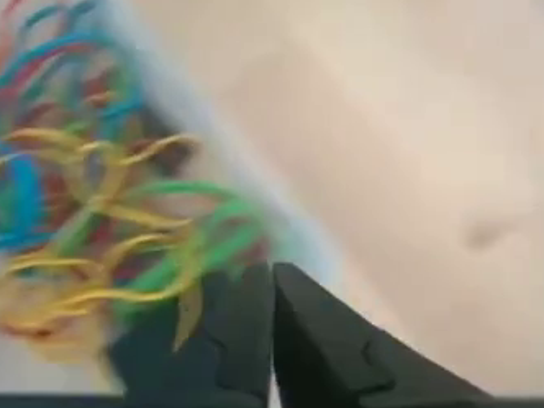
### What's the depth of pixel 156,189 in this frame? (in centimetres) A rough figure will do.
Approx. 21 cm

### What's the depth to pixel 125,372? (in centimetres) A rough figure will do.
Approx. 20 cm

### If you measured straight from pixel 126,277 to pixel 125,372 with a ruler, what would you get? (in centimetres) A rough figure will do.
Approx. 4 cm

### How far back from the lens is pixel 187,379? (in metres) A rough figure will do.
Approx. 0.06 m

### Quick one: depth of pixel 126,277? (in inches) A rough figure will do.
Approx. 8 in

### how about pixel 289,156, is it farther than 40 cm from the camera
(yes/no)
No

